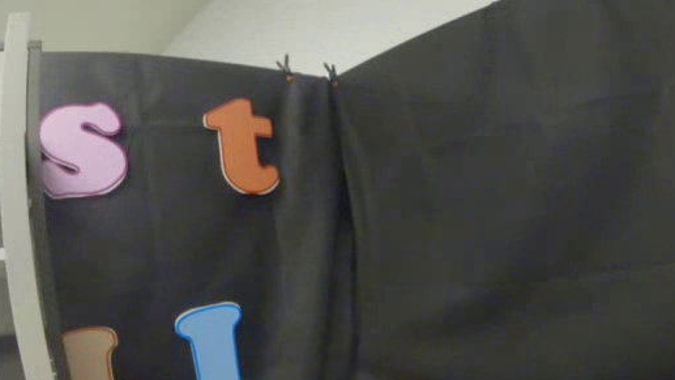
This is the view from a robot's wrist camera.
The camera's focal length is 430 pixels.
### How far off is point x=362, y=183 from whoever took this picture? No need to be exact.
1.06 m

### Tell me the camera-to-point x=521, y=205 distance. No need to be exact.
0.78 m

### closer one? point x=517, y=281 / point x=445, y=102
Point x=517, y=281

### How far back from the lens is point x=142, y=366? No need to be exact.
0.65 m

